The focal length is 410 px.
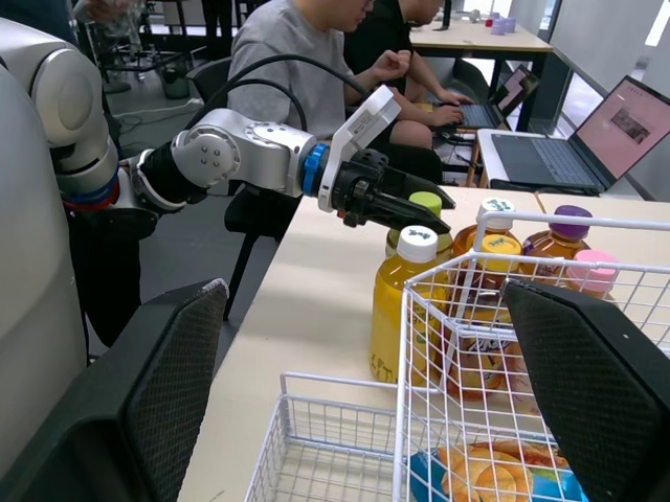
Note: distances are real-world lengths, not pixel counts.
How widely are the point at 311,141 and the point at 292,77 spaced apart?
24.00 inches

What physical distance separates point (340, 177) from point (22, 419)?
11.36 inches

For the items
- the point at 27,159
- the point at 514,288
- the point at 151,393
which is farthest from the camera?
the point at 27,159

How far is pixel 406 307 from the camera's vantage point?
21.4cm

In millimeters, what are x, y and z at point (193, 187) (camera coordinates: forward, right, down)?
(399, -140, -64)

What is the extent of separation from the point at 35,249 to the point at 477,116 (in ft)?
5.516

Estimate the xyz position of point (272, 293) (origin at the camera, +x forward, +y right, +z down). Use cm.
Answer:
(48.7, -7.6, 4.8)

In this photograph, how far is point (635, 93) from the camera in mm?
990

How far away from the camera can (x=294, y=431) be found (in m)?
0.338

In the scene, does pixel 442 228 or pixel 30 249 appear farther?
pixel 442 228

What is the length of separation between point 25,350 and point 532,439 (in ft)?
1.093

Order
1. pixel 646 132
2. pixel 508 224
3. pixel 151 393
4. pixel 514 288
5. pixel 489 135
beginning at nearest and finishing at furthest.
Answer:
pixel 151 393 < pixel 514 288 < pixel 508 224 < pixel 646 132 < pixel 489 135

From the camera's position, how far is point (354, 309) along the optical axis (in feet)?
1.524

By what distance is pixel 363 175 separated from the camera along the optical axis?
0.347 m

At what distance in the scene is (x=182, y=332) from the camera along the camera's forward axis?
0.242ft

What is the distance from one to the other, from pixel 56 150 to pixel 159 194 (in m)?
0.099

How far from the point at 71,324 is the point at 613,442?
1.190ft

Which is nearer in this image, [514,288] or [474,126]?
[514,288]

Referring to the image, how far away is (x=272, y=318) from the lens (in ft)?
1.489

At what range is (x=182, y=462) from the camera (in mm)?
74

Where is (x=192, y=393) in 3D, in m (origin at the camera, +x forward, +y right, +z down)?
(0.077, -0.027, 0.027)

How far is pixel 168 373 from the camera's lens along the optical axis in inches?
2.65

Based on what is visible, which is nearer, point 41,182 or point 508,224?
point 41,182
